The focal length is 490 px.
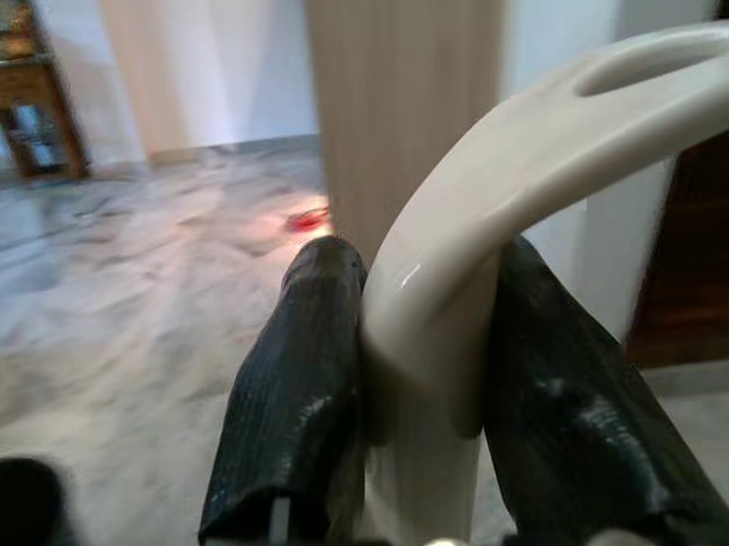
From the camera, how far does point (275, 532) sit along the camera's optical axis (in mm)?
83

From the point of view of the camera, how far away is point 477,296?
6.3 cm

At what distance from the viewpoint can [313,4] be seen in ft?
3.258

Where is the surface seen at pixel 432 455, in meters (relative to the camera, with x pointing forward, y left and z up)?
(0.080, -0.011, -0.030)

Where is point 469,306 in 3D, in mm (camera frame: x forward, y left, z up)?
(62, -13, -4)

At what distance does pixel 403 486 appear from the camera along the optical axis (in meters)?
0.083

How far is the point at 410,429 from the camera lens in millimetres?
75

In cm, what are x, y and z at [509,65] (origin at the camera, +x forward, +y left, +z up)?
(104.2, -31.5, 45.3)

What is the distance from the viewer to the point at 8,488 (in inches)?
32.27

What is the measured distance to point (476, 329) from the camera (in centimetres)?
6.4

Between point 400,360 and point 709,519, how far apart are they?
0.197 ft

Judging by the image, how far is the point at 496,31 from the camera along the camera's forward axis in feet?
3.423

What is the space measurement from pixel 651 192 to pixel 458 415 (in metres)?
0.931

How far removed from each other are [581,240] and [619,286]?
0.132 meters

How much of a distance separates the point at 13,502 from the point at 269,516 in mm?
998

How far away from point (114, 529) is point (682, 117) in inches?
42.73

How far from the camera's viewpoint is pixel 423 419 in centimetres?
7.3
